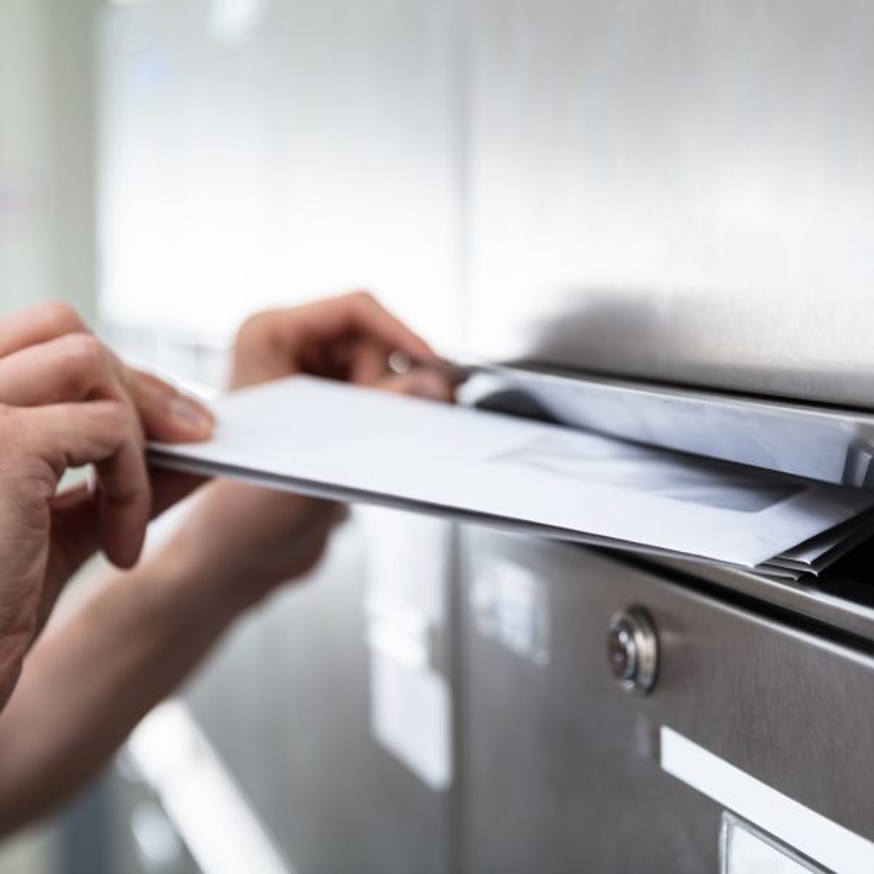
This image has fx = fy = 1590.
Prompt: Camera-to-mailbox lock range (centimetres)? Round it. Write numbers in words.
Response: Forty centimetres.

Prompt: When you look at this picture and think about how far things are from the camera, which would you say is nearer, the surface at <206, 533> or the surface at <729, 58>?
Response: The surface at <729, 58>.

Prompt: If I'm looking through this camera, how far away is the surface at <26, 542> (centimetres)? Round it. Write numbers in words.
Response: Thirty-nine centimetres.

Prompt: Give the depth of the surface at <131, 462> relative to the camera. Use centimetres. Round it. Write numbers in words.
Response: Forty centimetres.

